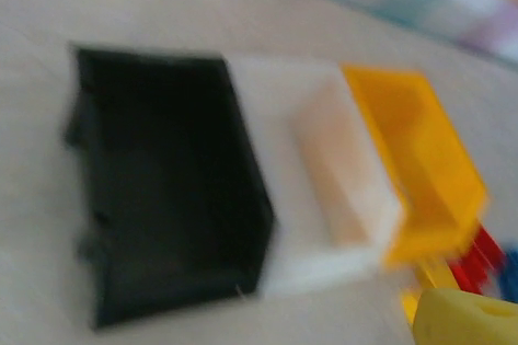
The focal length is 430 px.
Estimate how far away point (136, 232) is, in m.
0.33
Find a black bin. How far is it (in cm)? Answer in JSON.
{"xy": [182, 213], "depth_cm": 34.8}
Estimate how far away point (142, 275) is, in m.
0.31
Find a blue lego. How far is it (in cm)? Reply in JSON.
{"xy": [517, 279], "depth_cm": 44.5}
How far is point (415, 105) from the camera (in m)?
0.45
